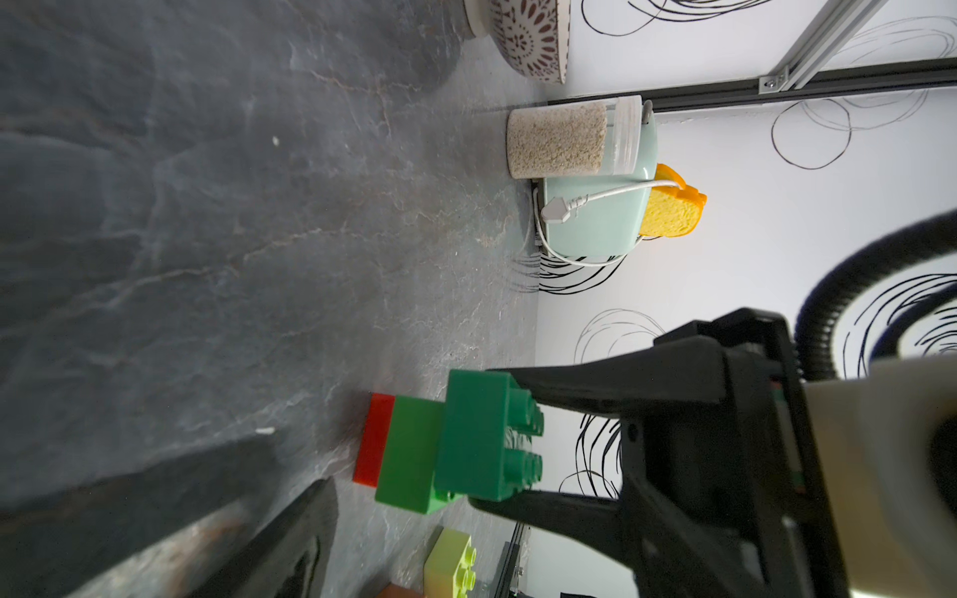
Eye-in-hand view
Operator: How far apart sideways are the gripper tips and the green brick near column 483, row 468, and in what direction in mm? No need to be exact. Return JSON. Positive means left.
Robot: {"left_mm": -2}
Operator: vertical offset of the green brick near column 483, row 468 from the tool axis in the end effector's frame in mm? No need to be exact. Return JSON. Use signs: + is down.
Robot: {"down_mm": -10}
